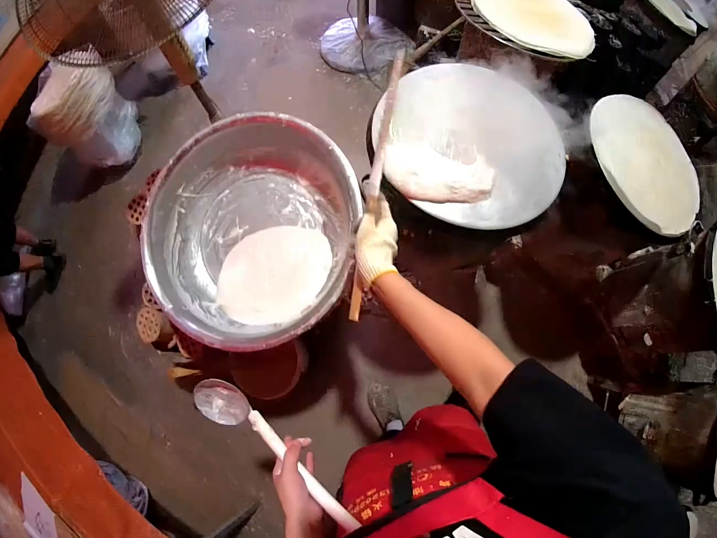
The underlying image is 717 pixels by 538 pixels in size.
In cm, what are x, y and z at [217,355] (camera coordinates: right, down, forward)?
(-46.7, 27.7, 102.3)

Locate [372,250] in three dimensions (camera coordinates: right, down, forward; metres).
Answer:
(0.019, -0.026, 0.478)

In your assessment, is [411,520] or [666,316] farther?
[666,316]

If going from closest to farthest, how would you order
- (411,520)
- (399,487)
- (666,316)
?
(411,520)
(399,487)
(666,316)

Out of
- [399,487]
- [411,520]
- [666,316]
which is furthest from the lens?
[666,316]

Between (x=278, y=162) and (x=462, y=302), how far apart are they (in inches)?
35.32

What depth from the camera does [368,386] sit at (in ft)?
3.955

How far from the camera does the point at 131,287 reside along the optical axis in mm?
1310

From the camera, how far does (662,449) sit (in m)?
0.598

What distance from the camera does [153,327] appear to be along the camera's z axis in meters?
0.808

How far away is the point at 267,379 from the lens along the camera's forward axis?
103.4 centimetres

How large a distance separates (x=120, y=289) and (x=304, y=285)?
3.832 ft

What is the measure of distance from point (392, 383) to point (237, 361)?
554 mm

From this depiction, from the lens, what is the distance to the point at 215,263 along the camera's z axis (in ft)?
2.643

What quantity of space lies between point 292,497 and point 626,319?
1091 mm

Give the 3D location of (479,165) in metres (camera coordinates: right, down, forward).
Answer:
(0.204, -0.179, 0.540)

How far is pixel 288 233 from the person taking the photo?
81.4cm

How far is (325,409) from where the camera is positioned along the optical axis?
49.06 inches

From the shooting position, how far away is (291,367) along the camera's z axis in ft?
3.435

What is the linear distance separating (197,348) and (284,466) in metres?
0.597

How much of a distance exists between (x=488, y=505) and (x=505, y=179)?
50.5 centimetres
